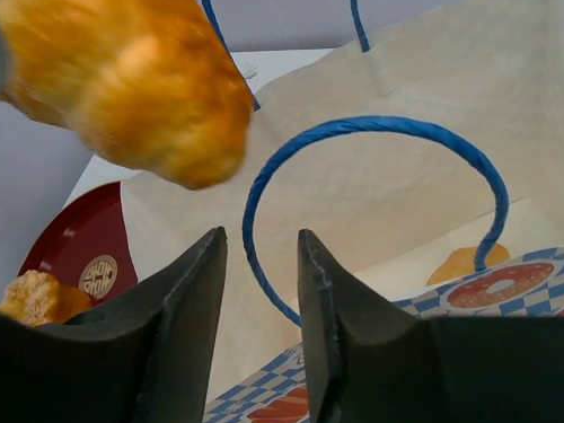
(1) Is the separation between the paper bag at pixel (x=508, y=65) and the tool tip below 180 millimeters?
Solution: no
